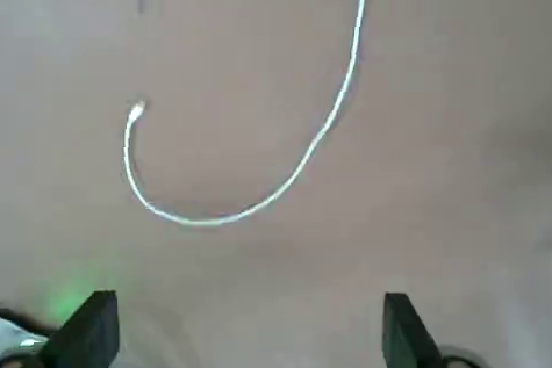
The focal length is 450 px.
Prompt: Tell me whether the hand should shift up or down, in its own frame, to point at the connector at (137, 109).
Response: up

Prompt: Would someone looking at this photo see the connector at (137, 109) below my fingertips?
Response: no

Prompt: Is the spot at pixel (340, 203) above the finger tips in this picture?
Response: yes

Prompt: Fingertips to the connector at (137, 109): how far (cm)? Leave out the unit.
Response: 33.4

